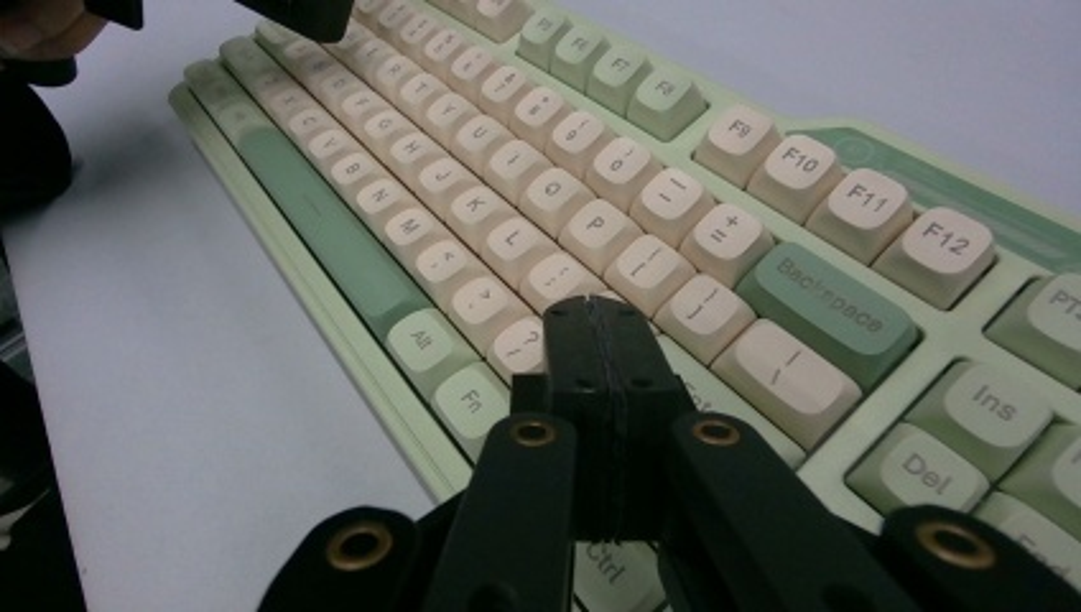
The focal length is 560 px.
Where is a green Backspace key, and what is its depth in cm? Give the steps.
Location: (824, 304)
Endpoints: (805, 342), (853, 279)
Size in the image = √((853 - 805)² + (342 - 279)²) = 79 px
Real size ≈ 1.8 cm
Distance = focal length · real size / size in the image = 560 · 1.8 / 79 = 12.8 cm
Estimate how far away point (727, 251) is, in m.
0.136
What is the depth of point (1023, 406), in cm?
10.4
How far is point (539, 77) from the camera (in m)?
0.194
